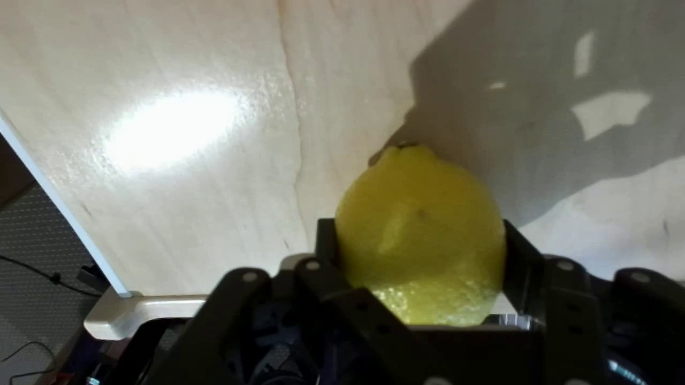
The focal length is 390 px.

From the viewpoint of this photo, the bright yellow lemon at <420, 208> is thirteen centimetres away.
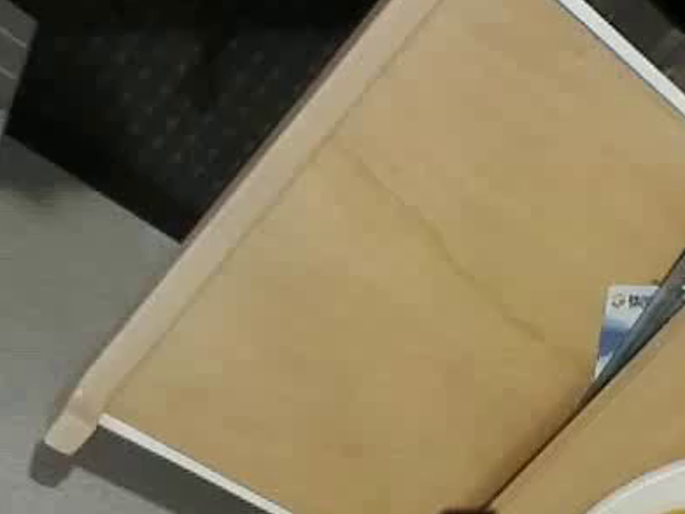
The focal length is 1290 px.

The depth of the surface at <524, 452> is seventy-nine centimetres.
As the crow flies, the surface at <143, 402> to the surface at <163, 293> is seven centimetres.
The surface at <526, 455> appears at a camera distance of seventy-nine centimetres.
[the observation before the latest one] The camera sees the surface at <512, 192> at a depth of seventeen centimetres.
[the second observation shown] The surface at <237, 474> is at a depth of seventy-eight centimetres.
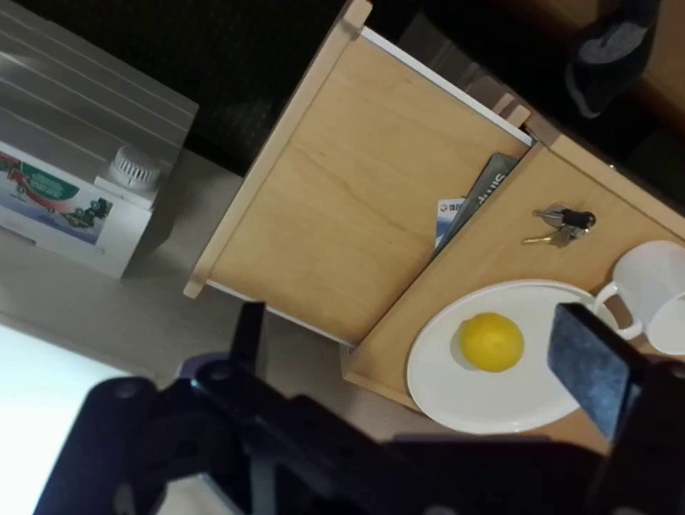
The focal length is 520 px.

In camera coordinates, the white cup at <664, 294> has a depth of fifty-six centimetres.
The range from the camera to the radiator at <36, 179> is sixty-six centimetres.
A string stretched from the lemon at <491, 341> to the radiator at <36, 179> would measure sixty-one centimetres.
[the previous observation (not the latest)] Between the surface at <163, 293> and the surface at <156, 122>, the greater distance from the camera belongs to the surface at <156, 122>.
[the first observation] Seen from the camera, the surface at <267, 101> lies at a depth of sixteen centimetres.
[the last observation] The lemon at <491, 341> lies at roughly sixty-two centimetres from the camera.
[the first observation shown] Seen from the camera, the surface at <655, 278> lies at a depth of eleven centimetres.
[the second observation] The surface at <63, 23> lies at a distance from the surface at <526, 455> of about seventy-eight centimetres.
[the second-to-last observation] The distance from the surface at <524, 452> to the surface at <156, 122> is seventy-six centimetres.
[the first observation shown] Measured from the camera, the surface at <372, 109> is fifteen centimetres away.
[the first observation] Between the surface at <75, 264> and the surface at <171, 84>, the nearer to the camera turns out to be the surface at <171, 84>.
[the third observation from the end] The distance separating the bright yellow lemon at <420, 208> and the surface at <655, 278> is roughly seven centimetres.
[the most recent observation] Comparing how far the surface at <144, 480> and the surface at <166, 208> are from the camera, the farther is the surface at <166, 208>.
